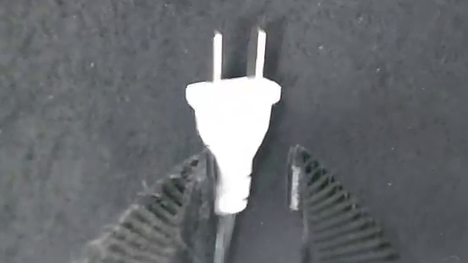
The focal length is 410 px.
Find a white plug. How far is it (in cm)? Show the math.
Location: (232, 108)
Opposite edges: (197, 130), (270, 111)
Size in pixels = √((270 − 197)² + (130 − 111)²) = 75 px
Actual size ≈ 2.1 cm
Distance = focal length × actual size ÷ size in pixels = 410 × 2.1 ÷ 75 = 11.5 cm
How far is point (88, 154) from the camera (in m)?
0.119
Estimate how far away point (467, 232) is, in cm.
13.5
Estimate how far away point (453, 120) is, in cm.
12.8
